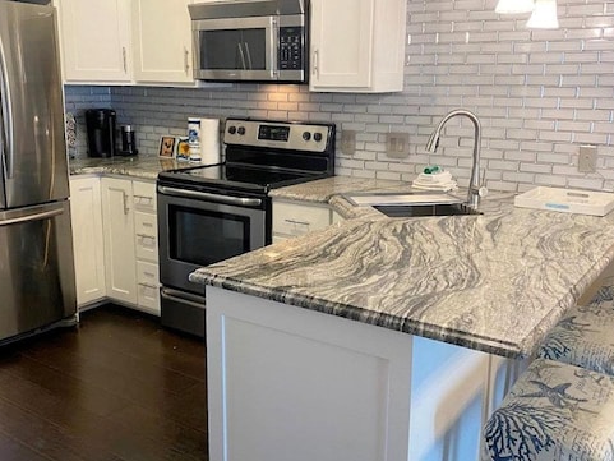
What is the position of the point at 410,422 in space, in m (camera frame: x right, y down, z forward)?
(0.23, 0.43, 1.46)

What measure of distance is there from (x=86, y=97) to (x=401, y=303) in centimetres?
345

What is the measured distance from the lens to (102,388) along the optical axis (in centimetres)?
298

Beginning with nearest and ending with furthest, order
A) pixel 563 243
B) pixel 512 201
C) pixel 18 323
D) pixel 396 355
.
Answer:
pixel 396 355 < pixel 563 243 < pixel 512 201 < pixel 18 323

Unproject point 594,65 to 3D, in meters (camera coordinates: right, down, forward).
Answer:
(1.22, -0.70, 2.79)

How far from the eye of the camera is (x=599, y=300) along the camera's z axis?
2433 mm

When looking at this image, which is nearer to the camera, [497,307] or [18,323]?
[497,307]

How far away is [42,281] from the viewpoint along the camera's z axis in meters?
3.48

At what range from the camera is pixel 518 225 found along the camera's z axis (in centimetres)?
240

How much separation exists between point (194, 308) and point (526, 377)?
2109 mm

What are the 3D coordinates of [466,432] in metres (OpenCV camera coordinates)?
(0.46, 0.58, 1.87)

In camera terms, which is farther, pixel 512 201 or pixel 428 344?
pixel 512 201

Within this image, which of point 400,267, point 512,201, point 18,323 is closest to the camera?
point 400,267

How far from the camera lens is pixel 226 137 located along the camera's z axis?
3.88m

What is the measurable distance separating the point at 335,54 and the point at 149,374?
1800 millimetres

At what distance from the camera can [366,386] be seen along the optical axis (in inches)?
59.5

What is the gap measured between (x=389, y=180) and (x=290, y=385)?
1.94 meters

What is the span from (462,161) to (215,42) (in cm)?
146

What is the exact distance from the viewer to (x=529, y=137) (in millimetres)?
2994

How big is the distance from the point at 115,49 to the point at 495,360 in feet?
9.46

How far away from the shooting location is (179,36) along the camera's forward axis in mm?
3640

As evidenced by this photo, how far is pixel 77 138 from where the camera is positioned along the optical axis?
13.9 feet
